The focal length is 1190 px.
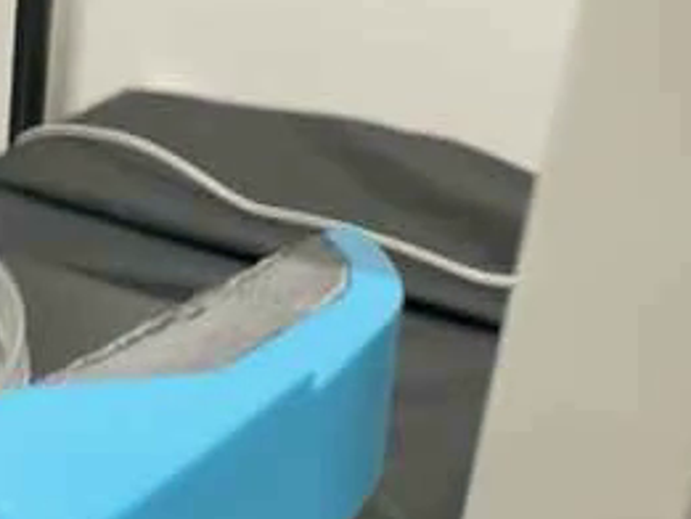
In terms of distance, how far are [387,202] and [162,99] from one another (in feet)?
0.85

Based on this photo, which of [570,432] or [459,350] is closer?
[570,432]

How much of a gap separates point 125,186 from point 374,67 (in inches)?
9.70

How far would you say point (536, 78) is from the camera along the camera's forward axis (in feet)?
3.11

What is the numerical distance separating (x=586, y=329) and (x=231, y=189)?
2.430 ft

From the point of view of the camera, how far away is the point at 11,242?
0.79m

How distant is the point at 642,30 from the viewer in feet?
0.38

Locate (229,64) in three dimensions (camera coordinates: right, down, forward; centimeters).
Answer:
(-9.9, -16.8, 102.2)

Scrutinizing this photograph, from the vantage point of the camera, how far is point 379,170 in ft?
2.98

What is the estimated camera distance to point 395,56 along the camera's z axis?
3.197ft

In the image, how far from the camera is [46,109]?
42.90 inches

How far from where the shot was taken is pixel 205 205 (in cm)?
84.1

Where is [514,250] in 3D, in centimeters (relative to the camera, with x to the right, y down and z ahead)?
(11.1, -0.7, 81.6)

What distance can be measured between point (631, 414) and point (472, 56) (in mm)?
846

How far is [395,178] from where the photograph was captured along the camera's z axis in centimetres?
89.6

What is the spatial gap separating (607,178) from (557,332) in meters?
0.02

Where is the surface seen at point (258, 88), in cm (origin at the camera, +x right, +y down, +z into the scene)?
(-7.4, -14.6, 102.1)

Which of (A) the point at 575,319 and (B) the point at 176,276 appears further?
(B) the point at 176,276

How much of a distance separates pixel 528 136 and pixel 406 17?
135mm

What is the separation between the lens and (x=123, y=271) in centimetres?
76.7

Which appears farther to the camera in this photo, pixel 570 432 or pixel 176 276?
pixel 176 276
